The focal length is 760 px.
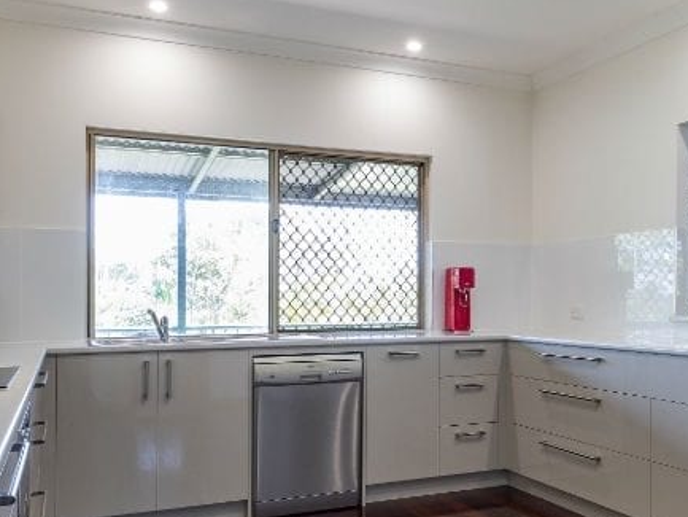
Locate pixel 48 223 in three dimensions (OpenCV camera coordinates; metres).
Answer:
(-1.39, -0.15, 3.83)

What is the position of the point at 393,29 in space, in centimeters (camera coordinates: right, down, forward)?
(28, -119, 408)

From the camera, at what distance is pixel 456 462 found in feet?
13.1

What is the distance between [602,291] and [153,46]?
8.82 feet

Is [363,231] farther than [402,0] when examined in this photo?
Yes

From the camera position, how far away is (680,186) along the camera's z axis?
11.9 ft

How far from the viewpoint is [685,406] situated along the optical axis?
9.36ft

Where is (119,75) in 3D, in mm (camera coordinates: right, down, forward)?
(-1086, -892, 3981)

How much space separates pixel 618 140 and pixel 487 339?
1.29 meters

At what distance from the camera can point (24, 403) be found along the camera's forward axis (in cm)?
167

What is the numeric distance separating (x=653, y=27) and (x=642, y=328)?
153 cm

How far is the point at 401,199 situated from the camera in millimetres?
4574

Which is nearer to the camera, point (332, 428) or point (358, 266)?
point (332, 428)

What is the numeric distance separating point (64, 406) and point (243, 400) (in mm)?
765

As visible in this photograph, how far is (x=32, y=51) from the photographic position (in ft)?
12.6

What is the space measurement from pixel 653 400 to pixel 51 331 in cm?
278

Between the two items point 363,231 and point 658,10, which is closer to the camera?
point 658,10

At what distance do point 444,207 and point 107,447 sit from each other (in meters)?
2.31

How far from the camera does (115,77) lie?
397 centimetres

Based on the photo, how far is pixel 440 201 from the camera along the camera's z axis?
4574mm

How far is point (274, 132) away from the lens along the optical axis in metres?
4.21
